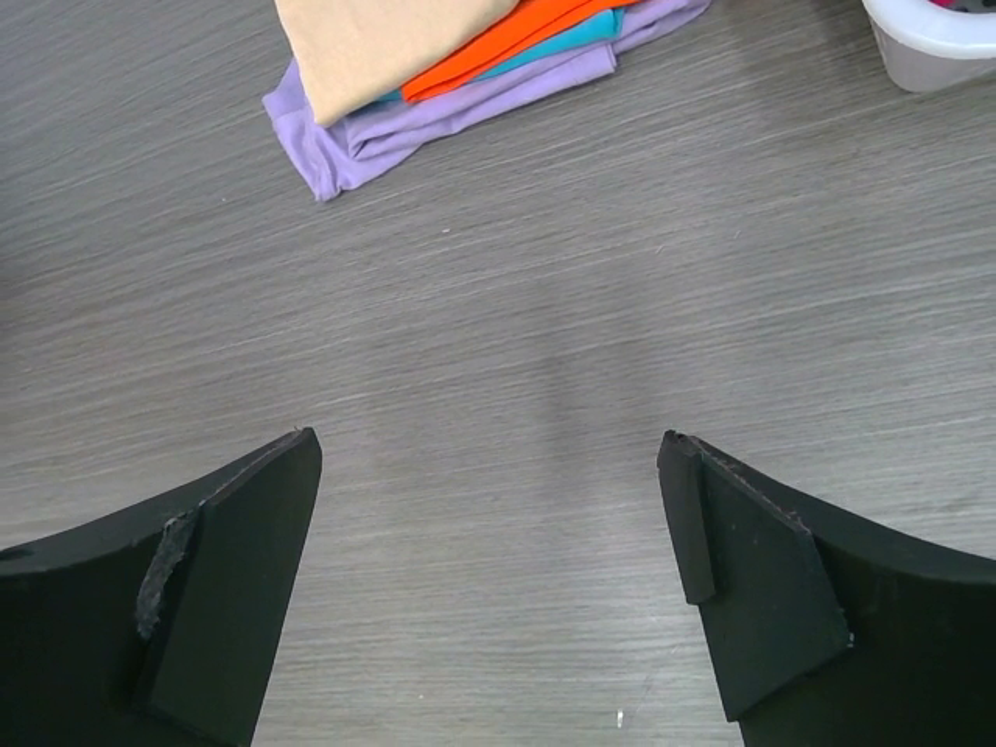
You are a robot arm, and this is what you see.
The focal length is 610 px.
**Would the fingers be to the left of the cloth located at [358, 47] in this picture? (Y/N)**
N

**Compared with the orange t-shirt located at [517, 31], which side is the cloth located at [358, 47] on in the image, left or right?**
left

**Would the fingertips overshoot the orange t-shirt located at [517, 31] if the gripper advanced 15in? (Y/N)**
Y

